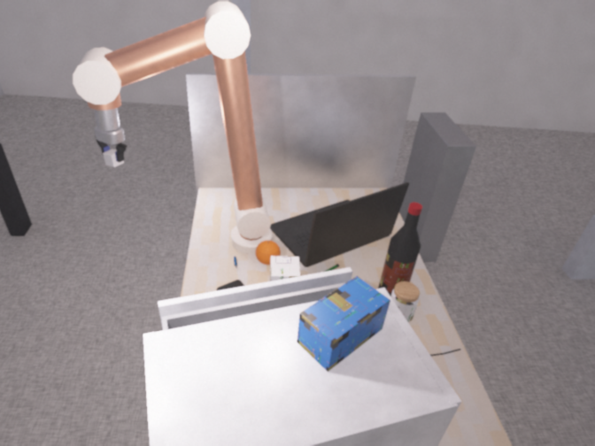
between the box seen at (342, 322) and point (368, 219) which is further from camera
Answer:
Point (368, 219) lies farther out.
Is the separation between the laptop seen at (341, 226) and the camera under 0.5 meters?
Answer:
No.
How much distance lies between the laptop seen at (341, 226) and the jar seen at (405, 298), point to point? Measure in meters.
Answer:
My estimate is 0.28 meters.
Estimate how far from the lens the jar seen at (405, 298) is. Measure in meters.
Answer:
The jar seen at (405, 298) sits about 1.09 meters away.
